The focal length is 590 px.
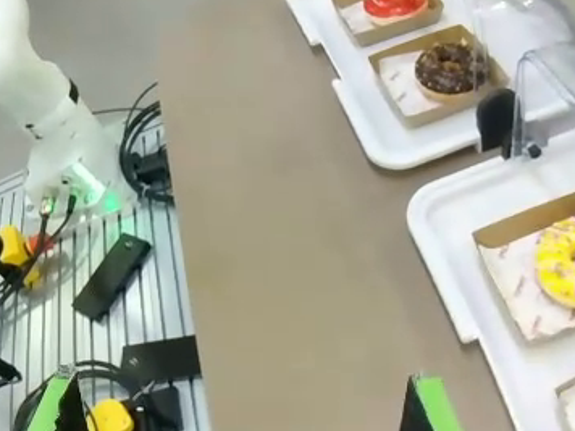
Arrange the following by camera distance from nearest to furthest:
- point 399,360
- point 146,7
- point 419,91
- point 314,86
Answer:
point 399,360, point 419,91, point 314,86, point 146,7

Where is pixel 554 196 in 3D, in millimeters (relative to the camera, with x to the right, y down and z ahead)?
(287, -22, 585)

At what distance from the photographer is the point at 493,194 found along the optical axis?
605 mm

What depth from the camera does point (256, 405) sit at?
546 mm

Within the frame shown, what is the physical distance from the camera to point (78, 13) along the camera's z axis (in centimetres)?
309.6

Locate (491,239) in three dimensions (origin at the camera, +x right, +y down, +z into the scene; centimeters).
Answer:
(20.5, 2.3, 56.3)

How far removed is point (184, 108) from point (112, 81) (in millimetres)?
1847

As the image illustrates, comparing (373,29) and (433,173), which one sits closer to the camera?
(433,173)

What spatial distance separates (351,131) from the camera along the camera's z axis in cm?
72.8

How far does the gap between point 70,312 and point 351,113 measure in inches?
20.66

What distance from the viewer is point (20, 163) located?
2466 mm

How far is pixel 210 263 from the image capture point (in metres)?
0.67

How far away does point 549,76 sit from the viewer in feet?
1.49

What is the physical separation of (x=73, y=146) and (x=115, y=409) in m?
0.44

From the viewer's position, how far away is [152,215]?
0.94 metres

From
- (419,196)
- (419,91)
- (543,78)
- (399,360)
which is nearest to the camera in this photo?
(543,78)

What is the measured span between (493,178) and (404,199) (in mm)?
102

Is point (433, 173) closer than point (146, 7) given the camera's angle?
Yes

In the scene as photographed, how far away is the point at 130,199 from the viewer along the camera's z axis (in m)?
0.96

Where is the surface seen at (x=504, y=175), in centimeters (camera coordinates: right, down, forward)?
(23.5, -4.4, 60.4)

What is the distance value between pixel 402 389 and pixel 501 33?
0.35 m

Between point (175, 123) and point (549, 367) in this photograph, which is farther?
point (175, 123)

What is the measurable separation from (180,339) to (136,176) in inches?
12.80
